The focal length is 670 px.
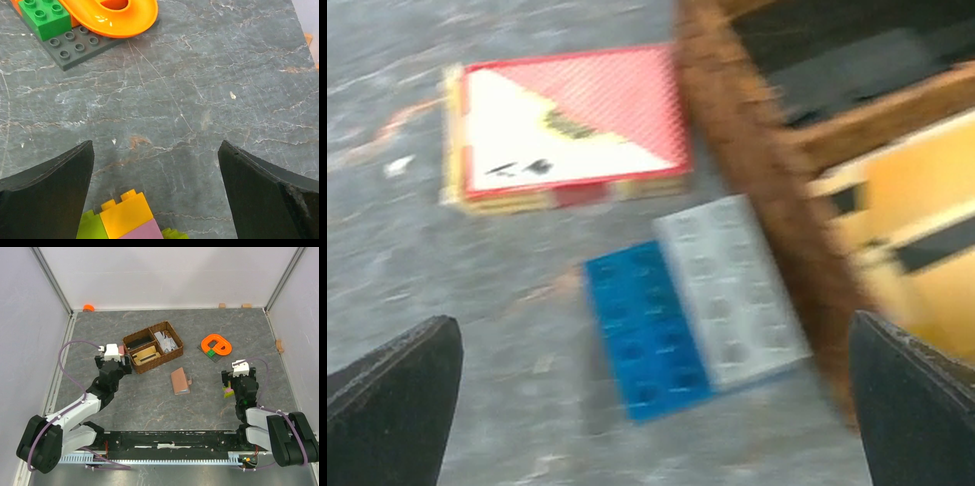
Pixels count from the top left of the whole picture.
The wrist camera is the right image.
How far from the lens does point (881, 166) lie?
0.787 feet

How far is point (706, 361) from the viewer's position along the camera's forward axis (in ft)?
0.76

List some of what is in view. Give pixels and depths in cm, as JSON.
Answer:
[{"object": "brown wicker basket", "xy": [742, 108], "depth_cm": 22.5}]

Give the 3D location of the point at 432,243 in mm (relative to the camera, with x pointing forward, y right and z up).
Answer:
(283, -92, 0)

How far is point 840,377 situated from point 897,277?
0.147 ft

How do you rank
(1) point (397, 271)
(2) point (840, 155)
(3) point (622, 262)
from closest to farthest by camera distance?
(2) point (840, 155) < (3) point (622, 262) < (1) point (397, 271)

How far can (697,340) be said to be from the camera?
0.779 ft

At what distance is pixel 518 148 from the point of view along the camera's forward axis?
275 mm

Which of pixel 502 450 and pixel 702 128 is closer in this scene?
pixel 502 450

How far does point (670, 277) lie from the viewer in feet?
0.82

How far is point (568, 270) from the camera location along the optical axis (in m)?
0.28

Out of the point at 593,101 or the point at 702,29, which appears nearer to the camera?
the point at 702,29

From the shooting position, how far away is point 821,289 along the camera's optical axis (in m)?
0.22

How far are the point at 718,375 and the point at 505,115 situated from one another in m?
0.14

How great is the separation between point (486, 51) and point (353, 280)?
123mm

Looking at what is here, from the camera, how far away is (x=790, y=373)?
257mm

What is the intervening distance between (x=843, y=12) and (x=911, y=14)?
0.102 ft

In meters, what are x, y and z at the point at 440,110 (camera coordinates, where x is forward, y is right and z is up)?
(0.308, -0.097, 0.061)
